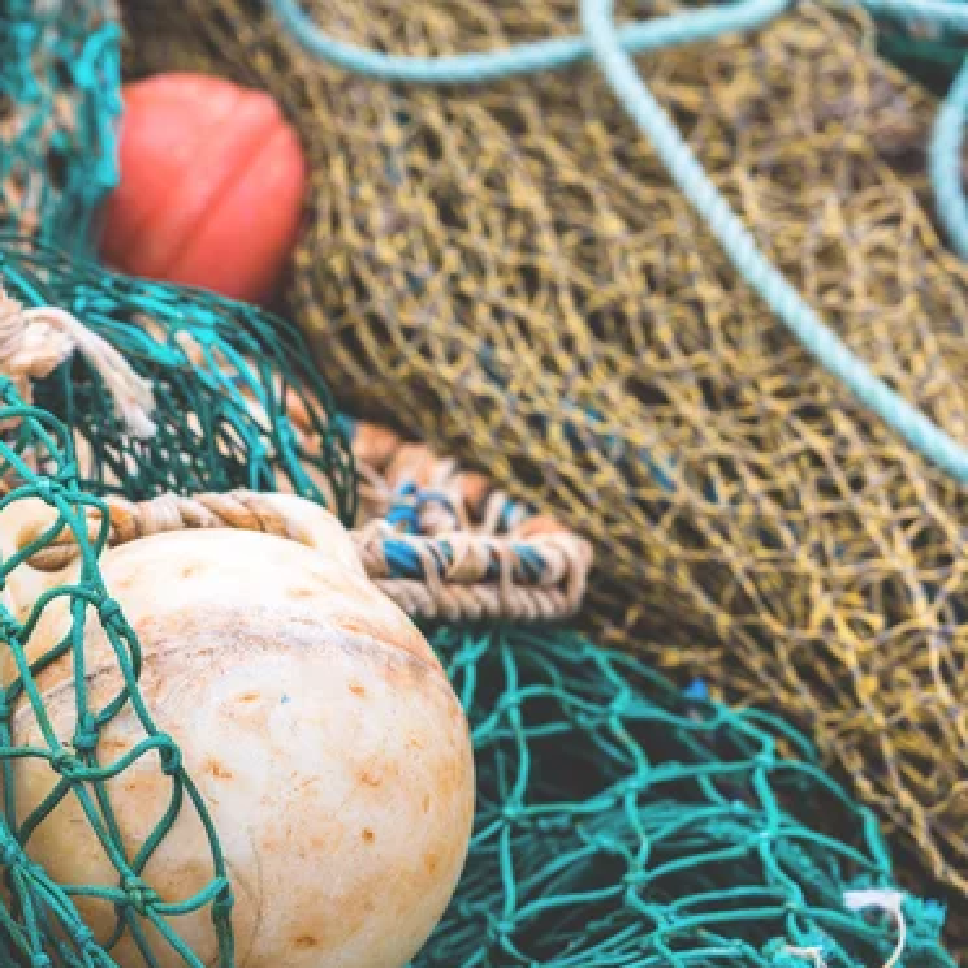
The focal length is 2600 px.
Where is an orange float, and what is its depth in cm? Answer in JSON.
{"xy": [204, 186], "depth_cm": 183.5}
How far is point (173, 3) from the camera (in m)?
2.00
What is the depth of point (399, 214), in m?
1.79
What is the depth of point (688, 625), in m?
1.67
